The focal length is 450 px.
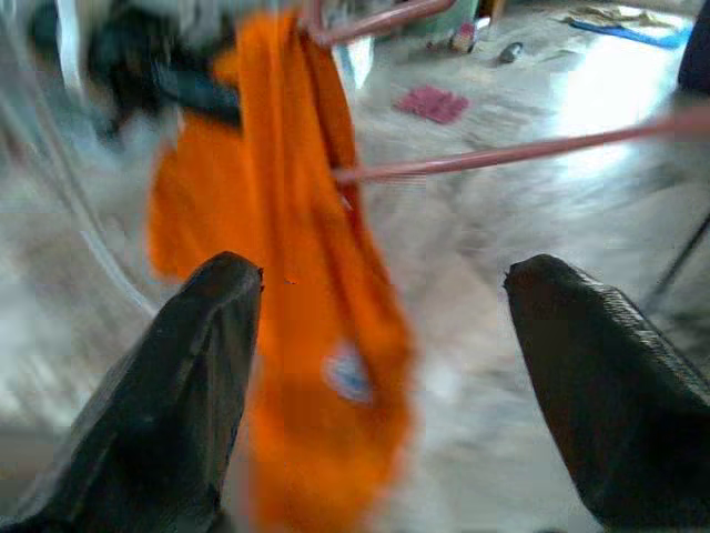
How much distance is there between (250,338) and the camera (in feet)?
0.306

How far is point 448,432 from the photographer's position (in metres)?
0.898

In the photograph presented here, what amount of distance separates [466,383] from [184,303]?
952 millimetres

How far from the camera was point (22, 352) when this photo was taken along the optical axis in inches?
41.51

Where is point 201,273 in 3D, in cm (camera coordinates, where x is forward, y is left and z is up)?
(8.3, 2.8, -0.2)

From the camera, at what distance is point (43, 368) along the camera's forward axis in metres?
1.023

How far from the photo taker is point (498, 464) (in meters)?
0.867

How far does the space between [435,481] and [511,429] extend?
18.6 centimetres

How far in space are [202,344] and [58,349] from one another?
1.208 m

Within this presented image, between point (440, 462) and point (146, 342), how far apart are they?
914mm

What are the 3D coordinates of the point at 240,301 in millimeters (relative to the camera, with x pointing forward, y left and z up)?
(84, 21, -7)

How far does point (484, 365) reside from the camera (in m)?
0.973

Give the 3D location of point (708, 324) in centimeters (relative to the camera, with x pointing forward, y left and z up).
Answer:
(100.9, -79.8, -14.1)

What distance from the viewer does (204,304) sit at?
73mm

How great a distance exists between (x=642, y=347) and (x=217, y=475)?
0.067 meters

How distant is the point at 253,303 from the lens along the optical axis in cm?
9.6

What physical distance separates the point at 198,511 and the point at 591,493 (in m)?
0.061

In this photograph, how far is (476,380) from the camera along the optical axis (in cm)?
95.5
